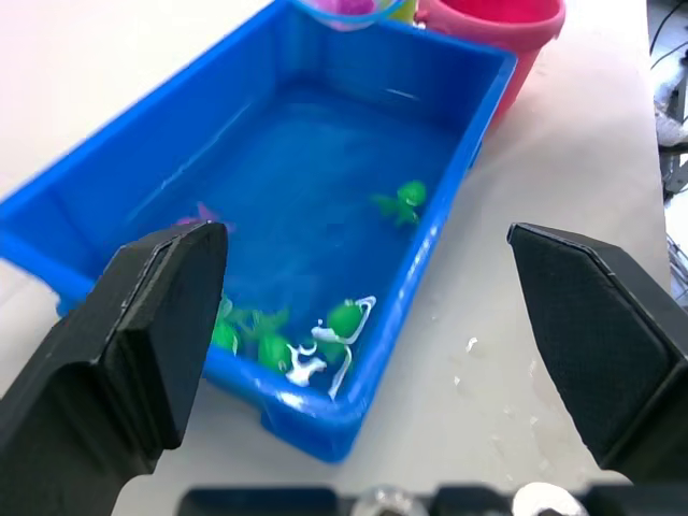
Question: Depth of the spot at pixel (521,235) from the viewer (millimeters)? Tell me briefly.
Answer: It's 95 mm away.

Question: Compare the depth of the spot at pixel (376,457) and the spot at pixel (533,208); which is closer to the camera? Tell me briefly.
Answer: The spot at pixel (376,457) is nearer.

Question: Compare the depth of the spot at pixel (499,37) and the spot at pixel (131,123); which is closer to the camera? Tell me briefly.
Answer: Should be the spot at pixel (131,123).

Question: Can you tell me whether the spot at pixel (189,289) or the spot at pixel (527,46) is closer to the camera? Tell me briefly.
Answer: The closer one is the spot at pixel (189,289).

